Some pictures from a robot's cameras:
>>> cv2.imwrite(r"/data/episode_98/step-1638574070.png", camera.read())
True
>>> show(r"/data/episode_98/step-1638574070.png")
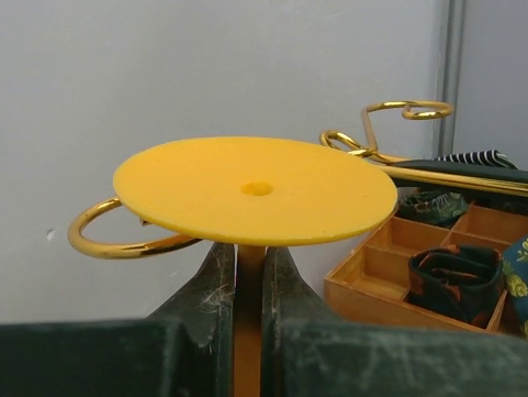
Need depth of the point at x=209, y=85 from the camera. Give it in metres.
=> Approx. 0.335m
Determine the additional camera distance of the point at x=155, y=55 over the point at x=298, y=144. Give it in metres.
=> Approx. 0.140m
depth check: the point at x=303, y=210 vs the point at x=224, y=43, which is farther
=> The point at x=224, y=43
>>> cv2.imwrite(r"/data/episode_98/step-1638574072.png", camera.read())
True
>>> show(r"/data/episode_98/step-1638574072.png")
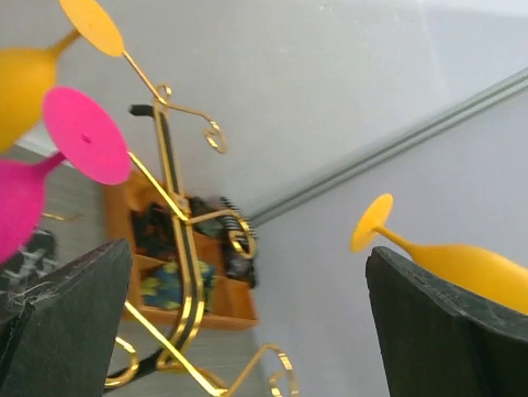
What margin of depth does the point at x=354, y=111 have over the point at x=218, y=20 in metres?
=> Approx. 0.266m
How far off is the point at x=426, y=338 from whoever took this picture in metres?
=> Approx. 0.099m
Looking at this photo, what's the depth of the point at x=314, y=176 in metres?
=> Approx. 1.014m
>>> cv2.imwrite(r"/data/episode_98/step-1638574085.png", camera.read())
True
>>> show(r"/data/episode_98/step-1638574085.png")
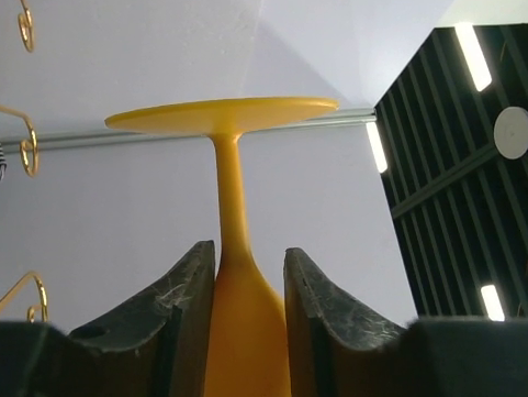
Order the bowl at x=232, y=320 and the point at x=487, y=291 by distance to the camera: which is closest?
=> The bowl at x=232, y=320
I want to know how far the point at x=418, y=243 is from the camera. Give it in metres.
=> Approx. 2.960m
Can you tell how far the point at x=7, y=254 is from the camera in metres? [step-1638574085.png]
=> Approx. 0.855m
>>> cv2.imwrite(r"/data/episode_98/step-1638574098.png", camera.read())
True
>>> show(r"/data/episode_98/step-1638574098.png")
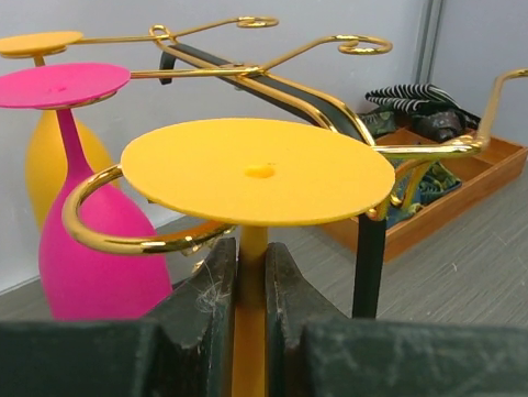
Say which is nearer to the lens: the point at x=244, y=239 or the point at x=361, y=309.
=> The point at x=244, y=239
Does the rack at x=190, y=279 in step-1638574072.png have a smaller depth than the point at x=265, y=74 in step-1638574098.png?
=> No
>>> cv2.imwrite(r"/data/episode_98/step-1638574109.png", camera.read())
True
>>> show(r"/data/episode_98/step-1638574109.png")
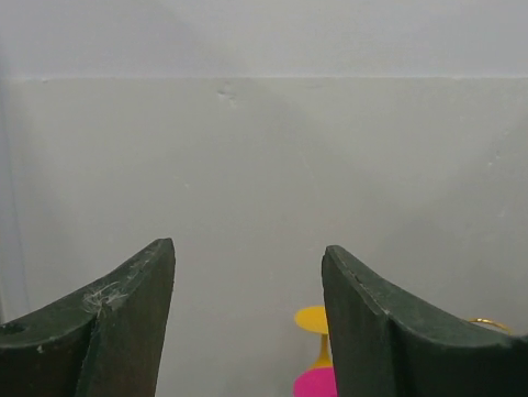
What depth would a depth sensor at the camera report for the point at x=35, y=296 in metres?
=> Approx. 0.632m
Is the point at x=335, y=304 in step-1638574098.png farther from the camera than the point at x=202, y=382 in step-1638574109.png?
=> No
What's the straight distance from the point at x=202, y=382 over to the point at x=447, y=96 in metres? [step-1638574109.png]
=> Approx. 0.567m
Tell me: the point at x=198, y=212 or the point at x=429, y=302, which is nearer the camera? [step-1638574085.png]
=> The point at x=198, y=212
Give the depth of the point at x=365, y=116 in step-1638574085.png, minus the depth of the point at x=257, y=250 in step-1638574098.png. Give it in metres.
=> 0.965m
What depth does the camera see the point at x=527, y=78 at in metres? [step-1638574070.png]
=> Approx. 0.696m
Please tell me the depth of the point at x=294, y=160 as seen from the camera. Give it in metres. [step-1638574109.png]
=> Approx. 0.616m
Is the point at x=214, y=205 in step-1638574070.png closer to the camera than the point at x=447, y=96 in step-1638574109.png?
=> Yes
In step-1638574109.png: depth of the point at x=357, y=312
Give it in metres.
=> Approx. 0.100m
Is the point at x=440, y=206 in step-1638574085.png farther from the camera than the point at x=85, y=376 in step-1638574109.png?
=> Yes
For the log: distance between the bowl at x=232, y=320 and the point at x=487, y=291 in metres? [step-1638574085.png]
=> Approx. 2.628m
